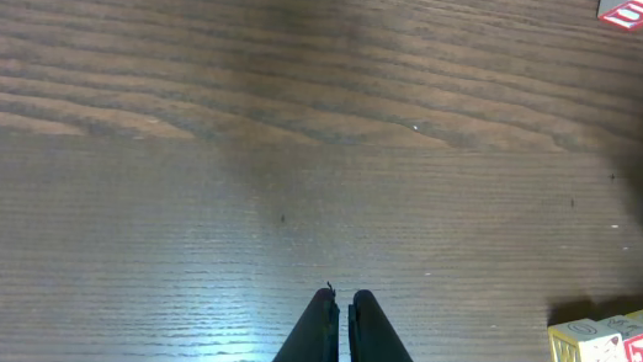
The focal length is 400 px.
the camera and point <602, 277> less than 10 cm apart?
nope
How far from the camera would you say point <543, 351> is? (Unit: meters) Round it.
approximately 0.27 m
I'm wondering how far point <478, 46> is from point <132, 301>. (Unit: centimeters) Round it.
approximately 27 cm
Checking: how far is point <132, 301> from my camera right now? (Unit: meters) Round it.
approximately 0.24 m
